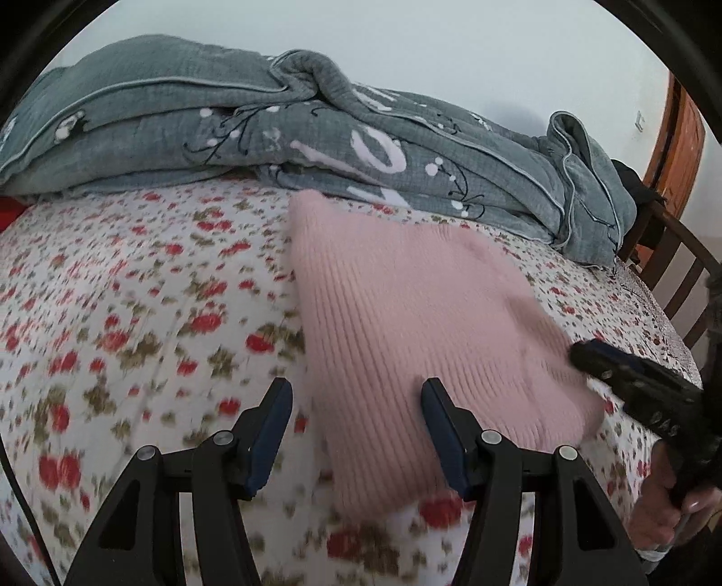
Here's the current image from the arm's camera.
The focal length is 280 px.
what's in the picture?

A pink garment lies on a bed with a floral sheet, with a grey-blue quilt bundled behind it and black gripper parts in the foreground.

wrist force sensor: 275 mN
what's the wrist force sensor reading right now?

The wrist force sensor reads 275 mN.

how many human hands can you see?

One hand is visible.

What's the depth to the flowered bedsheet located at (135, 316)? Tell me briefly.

The camera is 15.7 centimetres from the flowered bedsheet located at (135, 316).

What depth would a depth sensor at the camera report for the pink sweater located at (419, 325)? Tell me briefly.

It's roughly 15.4 centimetres from the lens.

